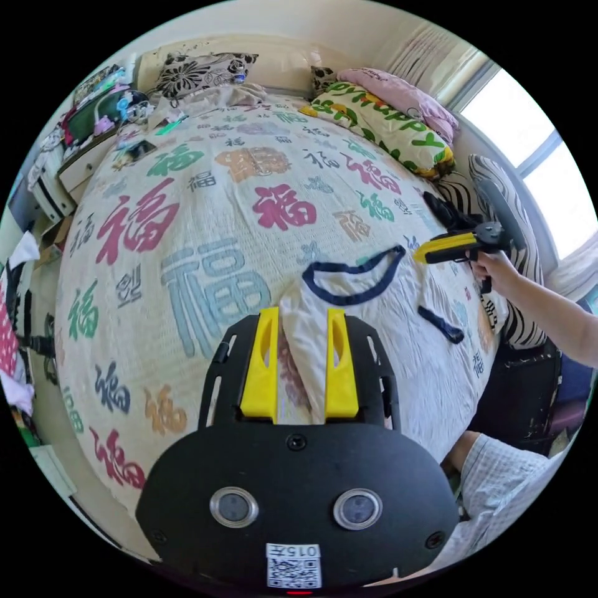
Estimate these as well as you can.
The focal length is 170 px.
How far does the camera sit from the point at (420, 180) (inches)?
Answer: It's 24.0 inches away.
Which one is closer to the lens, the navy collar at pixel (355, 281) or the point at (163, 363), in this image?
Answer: Pretty sure it's the point at (163, 363).
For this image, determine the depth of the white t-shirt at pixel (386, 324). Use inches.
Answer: The depth is 10.5 inches.
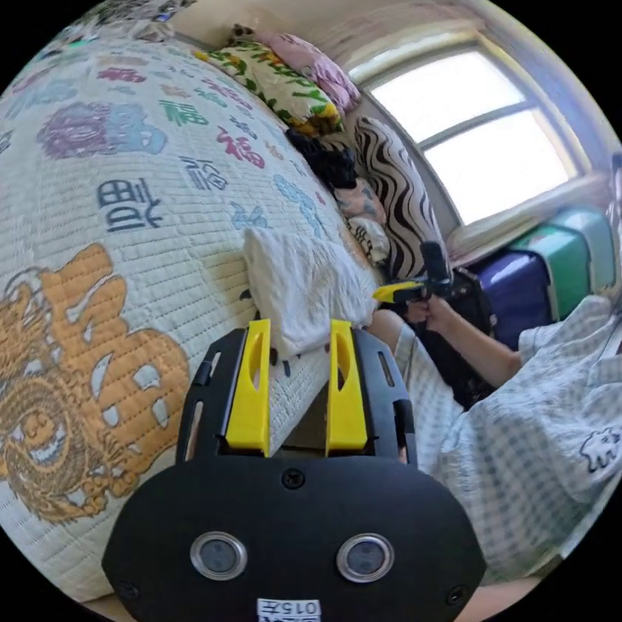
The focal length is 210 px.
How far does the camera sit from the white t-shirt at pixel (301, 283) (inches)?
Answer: It's 8.8 inches away.
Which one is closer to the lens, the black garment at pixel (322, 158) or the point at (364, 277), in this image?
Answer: Pretty sure it's the point at (364, 277).
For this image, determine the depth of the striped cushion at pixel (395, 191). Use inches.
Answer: The depth is 28.4 inches.
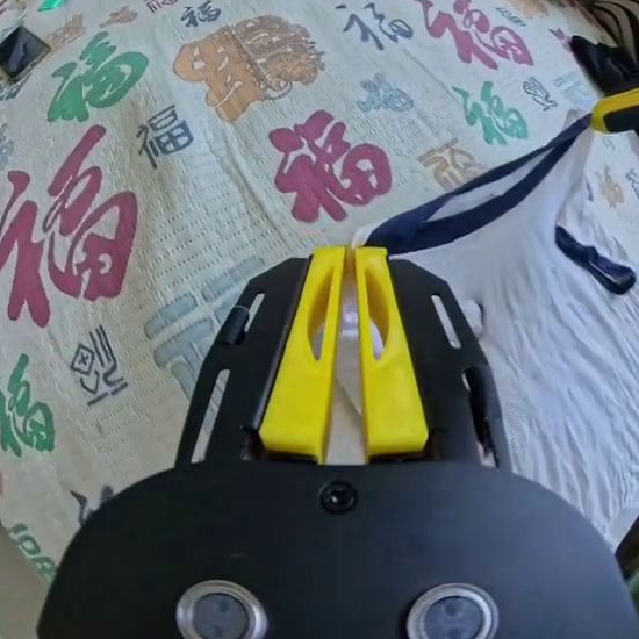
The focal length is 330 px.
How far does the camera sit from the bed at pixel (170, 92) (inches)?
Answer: It's 10.9 inches away.
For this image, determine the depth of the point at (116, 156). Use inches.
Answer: The depth is 10.8 inches.
